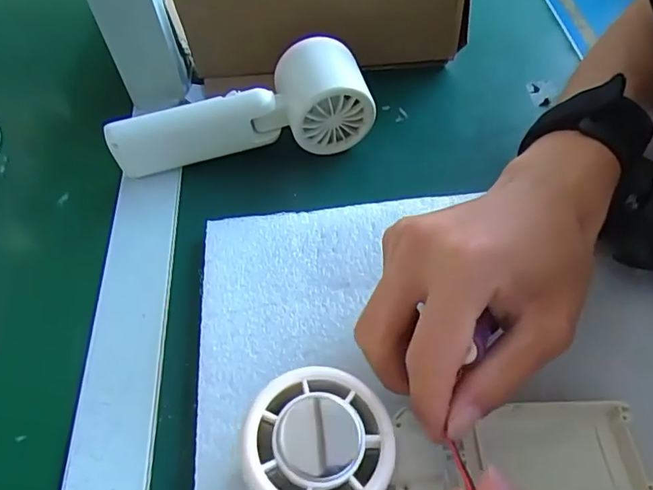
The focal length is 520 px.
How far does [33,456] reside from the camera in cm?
60.7

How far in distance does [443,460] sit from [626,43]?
0.261 metres

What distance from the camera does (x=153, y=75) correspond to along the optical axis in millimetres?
370

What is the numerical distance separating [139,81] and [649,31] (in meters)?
0.326

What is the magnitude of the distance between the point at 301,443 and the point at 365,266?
0.407ft

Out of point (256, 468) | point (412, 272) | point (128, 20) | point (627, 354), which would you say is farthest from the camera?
point (128, 20)

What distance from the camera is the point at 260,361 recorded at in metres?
0.261

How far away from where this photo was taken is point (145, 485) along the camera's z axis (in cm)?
23.8

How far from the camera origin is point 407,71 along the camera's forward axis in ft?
1.301

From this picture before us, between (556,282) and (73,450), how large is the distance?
23.2 centimetres

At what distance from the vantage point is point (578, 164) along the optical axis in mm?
239

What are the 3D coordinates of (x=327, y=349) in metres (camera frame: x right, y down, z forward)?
(0.001, 0.053, 0.263)

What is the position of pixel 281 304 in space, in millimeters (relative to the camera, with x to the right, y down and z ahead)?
(-24, 32, 279)

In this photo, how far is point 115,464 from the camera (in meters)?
0.245

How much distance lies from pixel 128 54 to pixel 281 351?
0.762 ft

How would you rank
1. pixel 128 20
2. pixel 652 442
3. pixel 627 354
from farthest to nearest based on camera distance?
pixel 128 20, pixel 627 354, pixel 652 442

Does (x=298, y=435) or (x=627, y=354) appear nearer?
(x=298, y=435)

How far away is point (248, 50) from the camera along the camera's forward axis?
1.244ft

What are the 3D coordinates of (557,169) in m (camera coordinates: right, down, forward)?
(0.105, -0.035, 0.239)

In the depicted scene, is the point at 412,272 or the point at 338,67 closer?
the point at 412,272

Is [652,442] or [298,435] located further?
[652,442]

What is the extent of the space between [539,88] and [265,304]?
0.846 ft

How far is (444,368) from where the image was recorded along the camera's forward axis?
18.7 centimetres
